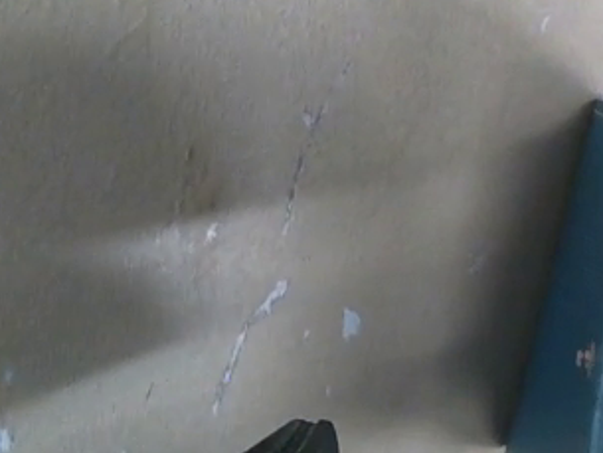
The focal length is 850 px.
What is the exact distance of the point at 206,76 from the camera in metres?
0.16

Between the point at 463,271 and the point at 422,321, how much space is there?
0.02 metres

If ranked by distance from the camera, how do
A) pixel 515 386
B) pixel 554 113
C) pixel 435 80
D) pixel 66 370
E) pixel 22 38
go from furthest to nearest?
1. pixel 515 386
2. pixel 554 113
3. pixel 435 80
4. pixel 66 370
5. pixel 22 38

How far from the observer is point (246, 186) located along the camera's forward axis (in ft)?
0.55

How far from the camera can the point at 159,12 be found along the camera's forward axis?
0.15 meters

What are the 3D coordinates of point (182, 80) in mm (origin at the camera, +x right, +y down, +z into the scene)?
(-18, -24, 154)

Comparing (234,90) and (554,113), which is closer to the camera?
(234,90)

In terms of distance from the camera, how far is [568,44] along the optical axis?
0.20 meters

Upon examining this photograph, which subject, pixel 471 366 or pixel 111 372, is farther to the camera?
pixel 471 366

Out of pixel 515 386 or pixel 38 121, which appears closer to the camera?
pixel 38 121

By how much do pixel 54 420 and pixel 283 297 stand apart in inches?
1.84

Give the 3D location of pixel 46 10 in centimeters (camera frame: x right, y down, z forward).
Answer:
(-3.6, -3.1, 14.1)

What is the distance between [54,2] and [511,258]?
0.12m

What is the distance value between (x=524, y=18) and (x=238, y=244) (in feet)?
0.27

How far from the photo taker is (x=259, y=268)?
17.4cm

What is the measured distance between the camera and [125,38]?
0.15m

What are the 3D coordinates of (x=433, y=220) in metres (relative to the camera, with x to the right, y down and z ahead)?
(0.030, -0.001, 0.194)

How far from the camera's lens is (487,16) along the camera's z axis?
0.18 meters

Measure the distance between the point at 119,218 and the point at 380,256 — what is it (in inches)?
2.26

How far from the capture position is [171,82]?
154 millimetres

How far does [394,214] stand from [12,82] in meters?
0.08

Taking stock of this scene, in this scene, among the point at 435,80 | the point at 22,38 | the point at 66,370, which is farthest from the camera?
the point at 435,80

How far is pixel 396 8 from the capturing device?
0.17m
